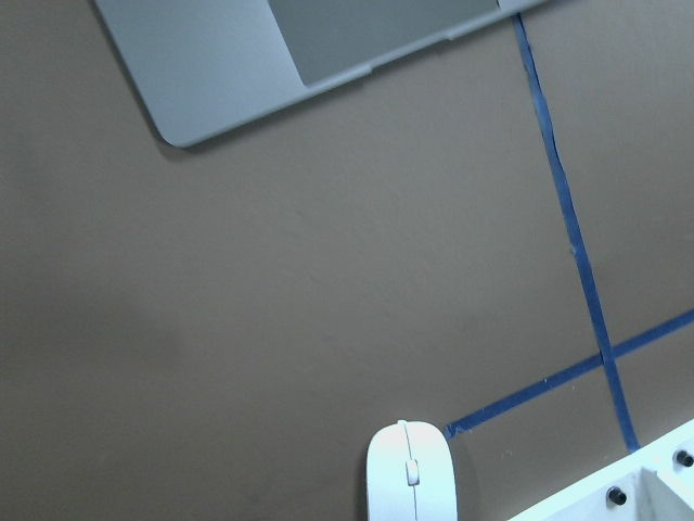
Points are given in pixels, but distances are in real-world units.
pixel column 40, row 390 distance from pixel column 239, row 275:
0.12 metres
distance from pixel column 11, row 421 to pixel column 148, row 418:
0.07 metres
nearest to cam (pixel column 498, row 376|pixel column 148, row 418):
pixel column 148, row 418
